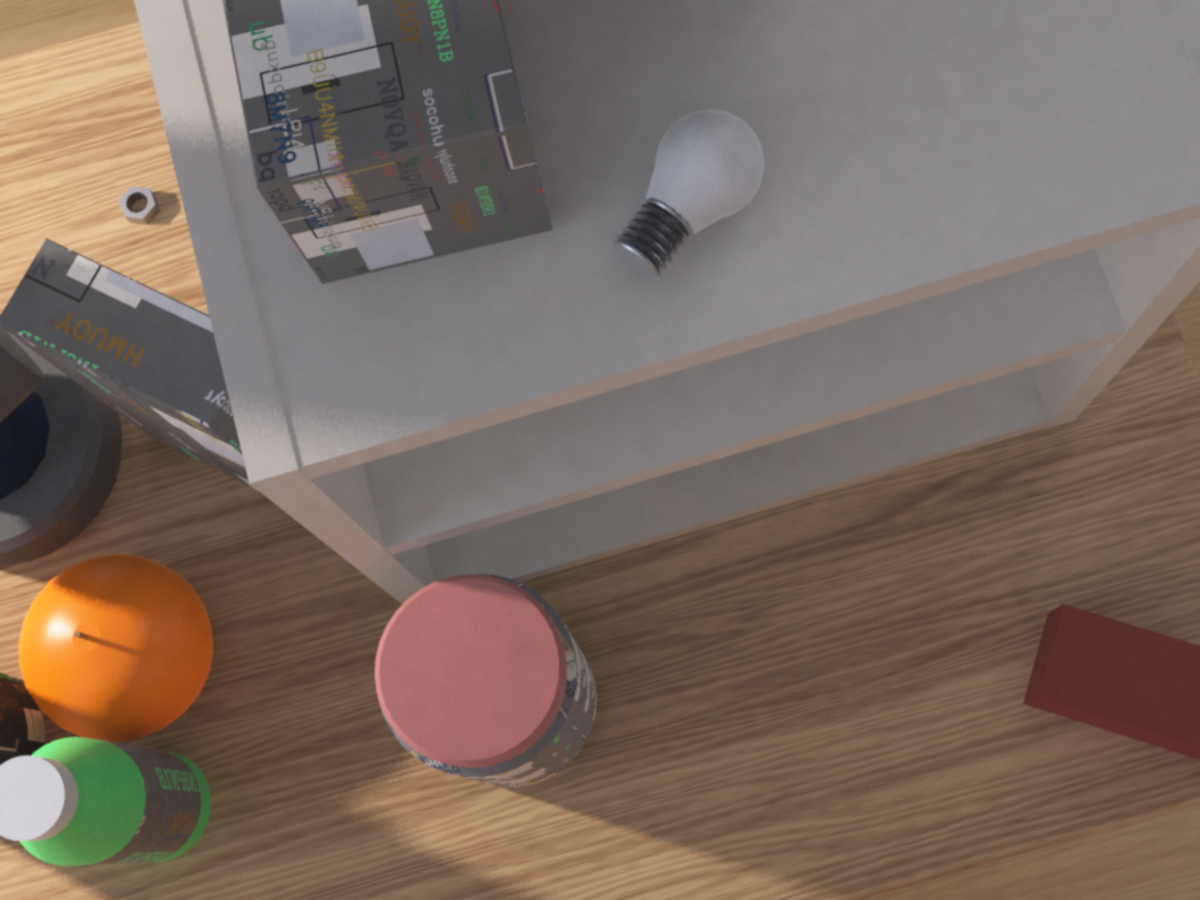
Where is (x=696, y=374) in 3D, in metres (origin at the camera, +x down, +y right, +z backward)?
(-0.028, 0.036, -0.605)

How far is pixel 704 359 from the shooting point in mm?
479

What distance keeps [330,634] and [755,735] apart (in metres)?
0.198

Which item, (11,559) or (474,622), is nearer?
(474,622)

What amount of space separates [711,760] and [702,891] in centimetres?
5.6

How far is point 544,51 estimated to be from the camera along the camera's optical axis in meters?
0.494

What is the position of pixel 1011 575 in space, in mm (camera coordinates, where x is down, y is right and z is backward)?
(57, 186, -727)

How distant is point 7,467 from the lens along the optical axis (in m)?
0.705

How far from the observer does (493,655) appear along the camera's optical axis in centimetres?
58.6

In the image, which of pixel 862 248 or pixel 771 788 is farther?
pixel 771 788

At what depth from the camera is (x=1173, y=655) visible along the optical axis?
2.238 ft

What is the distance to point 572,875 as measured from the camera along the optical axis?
708mm

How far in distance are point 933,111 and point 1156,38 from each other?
0.071 metres

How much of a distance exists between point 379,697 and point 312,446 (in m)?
0.149

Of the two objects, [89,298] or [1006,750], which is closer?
[89,298]

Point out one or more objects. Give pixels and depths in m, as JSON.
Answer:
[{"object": "bulb", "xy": [692, 187], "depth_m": 0.452}, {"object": "box", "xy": [130, 352], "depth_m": 0.585}]

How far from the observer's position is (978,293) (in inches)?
23.85

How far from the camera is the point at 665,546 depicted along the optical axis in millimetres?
740
